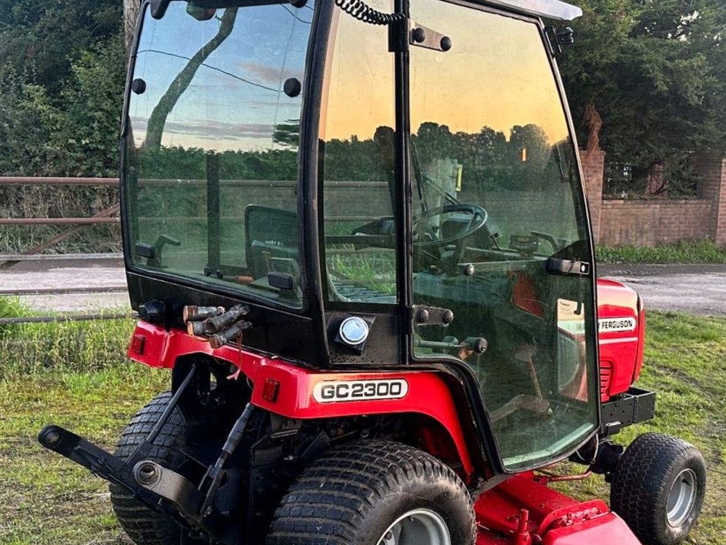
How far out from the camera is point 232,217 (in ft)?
10.3

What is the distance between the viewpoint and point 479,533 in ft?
11.3

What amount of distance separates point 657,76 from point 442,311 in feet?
44.0

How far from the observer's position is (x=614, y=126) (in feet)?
54.1

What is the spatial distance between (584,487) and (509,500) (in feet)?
4.39

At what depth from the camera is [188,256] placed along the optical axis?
3.38 m

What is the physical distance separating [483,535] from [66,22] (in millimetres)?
17474

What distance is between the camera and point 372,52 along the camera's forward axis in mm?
2835

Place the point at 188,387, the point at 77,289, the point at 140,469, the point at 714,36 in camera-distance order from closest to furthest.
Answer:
the point at 140,469 < the point at 188,387 < the point at 77,289 < the point at 714,36

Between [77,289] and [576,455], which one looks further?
[77,289]

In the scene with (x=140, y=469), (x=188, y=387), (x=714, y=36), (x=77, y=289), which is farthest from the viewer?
(x=714, y=36)

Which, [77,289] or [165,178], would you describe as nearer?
[165,178]

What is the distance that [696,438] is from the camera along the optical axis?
18.9ft

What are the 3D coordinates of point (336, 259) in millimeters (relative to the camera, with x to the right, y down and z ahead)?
(-75, -37, 2752)

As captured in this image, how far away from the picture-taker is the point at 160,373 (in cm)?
699

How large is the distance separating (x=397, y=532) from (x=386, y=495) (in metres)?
0.30

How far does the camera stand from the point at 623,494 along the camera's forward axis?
3.99 metres

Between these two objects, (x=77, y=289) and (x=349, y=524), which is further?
(x=77, y=289)

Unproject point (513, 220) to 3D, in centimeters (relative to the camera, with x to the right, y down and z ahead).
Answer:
(56, -19, 333)

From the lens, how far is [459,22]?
10.2 feet

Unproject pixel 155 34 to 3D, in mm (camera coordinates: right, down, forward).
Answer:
(-759, -877, 3465)

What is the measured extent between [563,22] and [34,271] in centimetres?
876

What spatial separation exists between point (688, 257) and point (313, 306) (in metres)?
15.3
